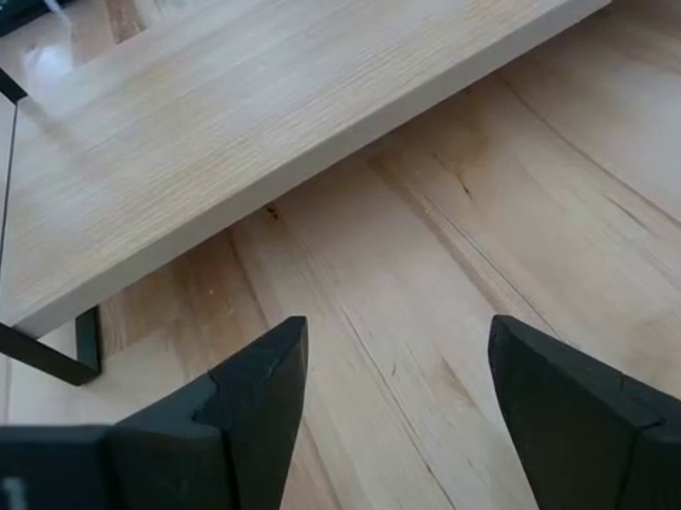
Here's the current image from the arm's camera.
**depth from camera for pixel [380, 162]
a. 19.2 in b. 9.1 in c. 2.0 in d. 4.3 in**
b

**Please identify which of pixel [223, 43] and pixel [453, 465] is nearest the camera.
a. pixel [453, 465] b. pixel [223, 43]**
a

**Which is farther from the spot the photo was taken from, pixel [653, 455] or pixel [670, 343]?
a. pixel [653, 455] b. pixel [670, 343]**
b

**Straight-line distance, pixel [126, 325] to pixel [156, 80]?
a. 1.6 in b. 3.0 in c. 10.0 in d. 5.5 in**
d

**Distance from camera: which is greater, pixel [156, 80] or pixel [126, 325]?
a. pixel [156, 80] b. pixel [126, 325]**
a

